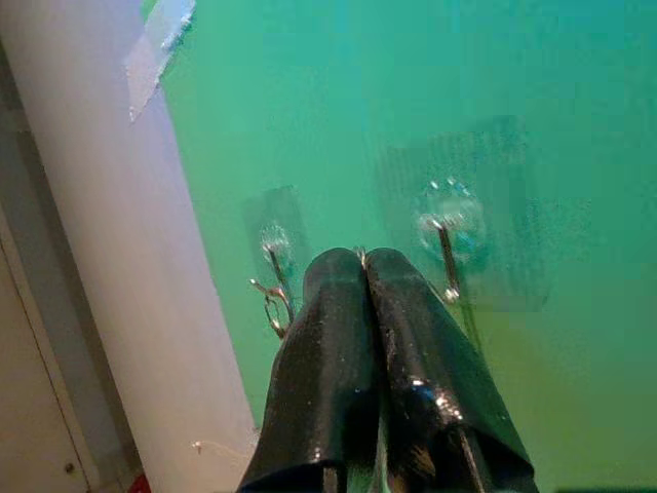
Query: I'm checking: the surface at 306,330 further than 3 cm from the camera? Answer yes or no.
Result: yes
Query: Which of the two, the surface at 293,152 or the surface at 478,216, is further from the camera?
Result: surface at 293,152
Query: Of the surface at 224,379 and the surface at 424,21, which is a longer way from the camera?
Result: surface at 224,379
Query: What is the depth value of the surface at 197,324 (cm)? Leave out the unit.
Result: 33.1
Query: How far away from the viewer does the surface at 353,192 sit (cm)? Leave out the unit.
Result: 15.0
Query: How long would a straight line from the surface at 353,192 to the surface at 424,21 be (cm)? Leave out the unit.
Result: 5.9
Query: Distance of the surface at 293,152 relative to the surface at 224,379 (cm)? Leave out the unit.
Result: 20.8
